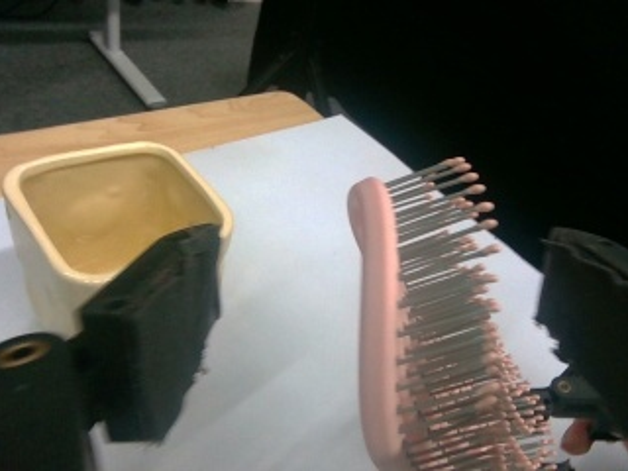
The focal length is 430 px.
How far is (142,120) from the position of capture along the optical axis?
460 millimetres

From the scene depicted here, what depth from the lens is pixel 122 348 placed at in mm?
65

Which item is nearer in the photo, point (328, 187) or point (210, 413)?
point (210, 413)

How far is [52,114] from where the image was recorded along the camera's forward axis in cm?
132.1

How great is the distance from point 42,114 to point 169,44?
0.72m

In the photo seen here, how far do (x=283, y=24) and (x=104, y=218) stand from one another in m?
1.31

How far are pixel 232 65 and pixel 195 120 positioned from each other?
1.52m

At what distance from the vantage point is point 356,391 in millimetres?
292

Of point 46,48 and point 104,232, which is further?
point 46,48

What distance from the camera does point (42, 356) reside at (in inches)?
2.51

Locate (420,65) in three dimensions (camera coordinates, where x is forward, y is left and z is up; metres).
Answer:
(1.197, -0.307, 0.485)

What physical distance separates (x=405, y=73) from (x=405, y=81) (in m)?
0.02

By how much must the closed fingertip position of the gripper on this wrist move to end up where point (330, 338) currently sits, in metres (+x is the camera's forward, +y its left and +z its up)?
(0.203, 0.004, -0.069)

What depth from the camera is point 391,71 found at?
1298 millimetres

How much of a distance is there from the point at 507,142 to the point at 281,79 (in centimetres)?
80.3

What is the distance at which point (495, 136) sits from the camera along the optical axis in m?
1.04

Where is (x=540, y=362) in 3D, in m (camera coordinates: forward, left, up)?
(0.360, -0.199, -0.111)

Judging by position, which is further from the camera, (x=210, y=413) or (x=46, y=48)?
(x=46, y=48)

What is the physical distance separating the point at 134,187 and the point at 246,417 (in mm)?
151

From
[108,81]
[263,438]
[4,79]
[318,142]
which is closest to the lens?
[263,438]

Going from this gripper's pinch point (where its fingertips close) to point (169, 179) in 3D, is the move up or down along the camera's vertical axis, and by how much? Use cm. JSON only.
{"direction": "up", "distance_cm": 3.9}

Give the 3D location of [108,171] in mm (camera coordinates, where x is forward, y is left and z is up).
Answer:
(234, 109, 34)

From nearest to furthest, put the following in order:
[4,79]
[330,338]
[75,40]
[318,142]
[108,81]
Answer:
[330,338] < [318,142] < [4,79] < [108,81] < [75,40]

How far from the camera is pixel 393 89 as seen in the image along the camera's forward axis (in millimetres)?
1315

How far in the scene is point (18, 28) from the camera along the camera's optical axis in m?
1.58

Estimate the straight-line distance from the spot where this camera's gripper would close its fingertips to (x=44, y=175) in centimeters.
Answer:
17.9

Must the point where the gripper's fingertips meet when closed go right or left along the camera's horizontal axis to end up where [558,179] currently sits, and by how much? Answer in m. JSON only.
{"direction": "right", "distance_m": 0.525}
